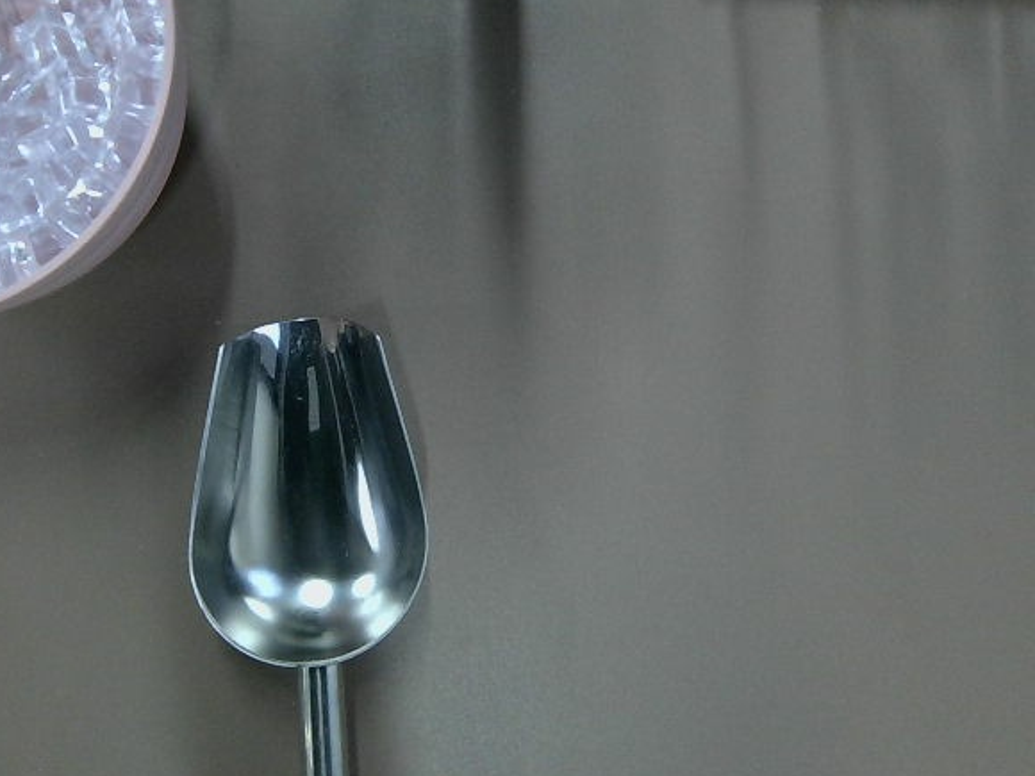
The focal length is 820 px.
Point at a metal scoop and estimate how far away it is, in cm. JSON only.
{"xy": [307, 520], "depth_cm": 35.5}
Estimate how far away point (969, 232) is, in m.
0.39
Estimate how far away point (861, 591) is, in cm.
38.6
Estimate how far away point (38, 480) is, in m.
0.38
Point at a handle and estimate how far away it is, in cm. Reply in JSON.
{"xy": [323, 714], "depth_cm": 33.3}
